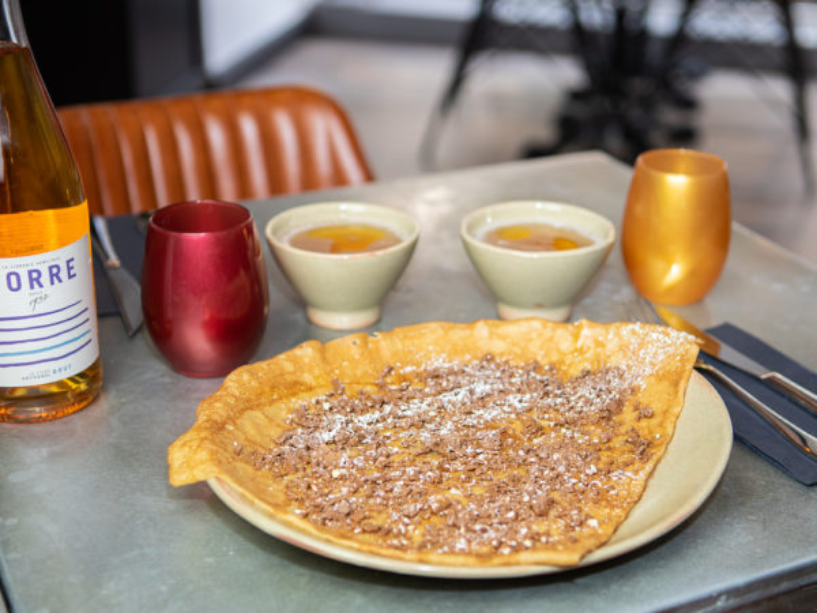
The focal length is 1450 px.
**Question:** How wide is the red metal cup @ (204, 286) where the fingers would close on it? I need it in centimeters.
**Answer:** 7.2

**Question:** How much jaw opening does the gold metal cup @ (677, 225) require? I need it in centimeters.
**Answer:** 7.1

**Question:** Give me the depth of the fork @ (744, 394). I need it in centimeters.
**Answer:** 83.1

**Question:** Along its longest axis, how long is the crepe @ (451, 437)? I need it in centimeters.
**Answer:** 27.1

